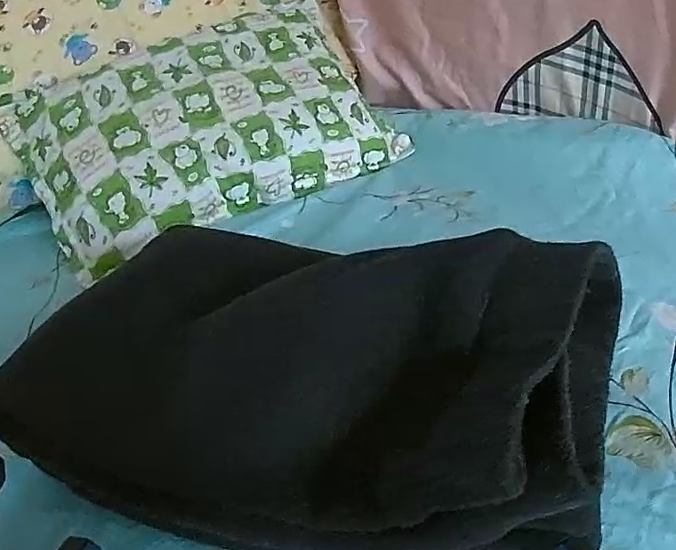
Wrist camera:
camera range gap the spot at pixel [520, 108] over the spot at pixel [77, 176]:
11.4cm
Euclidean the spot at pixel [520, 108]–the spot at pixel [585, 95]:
7.5cm
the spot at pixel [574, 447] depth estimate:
13.0cm
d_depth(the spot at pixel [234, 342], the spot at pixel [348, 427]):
2.7cm
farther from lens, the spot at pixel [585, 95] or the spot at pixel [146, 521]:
the spot at pixel [585, 95]
